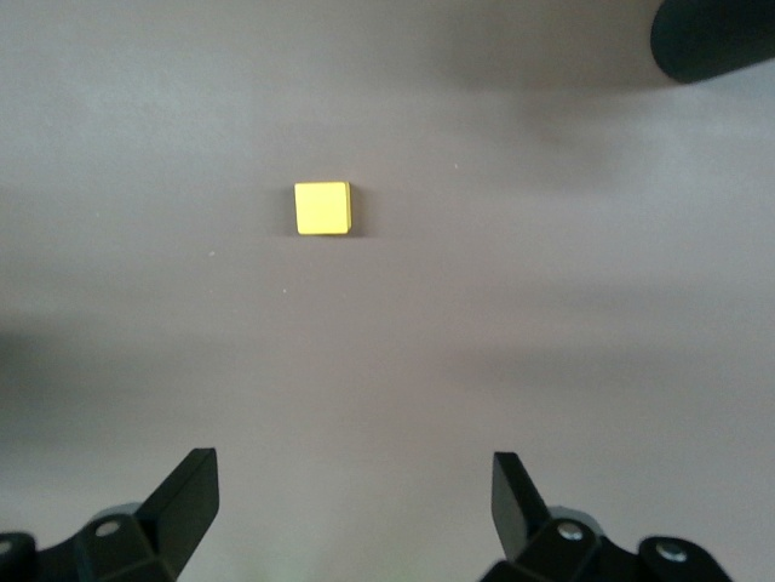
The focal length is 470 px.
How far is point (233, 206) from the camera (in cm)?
50.9
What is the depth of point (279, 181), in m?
0.502
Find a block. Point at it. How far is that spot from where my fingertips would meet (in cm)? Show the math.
Where the fingertips would meet: pixel (359, 463), depth ≈ 16.4 cm
Block: pixel (323, 209), depth ≈ 46.2 cm
Ahead = object depth − fingertip depth = 46.2 − 16.4 = 29.8 cm
Right of the fingertips ≈ -5.5 cm
Down from the fingertips ≈ -14.2 cm
Distance = √(ahead² + right² + down²) = √(29.8² + (-5.5)² + (-14.2)²) = 33.5 cm
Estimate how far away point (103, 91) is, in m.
0.481
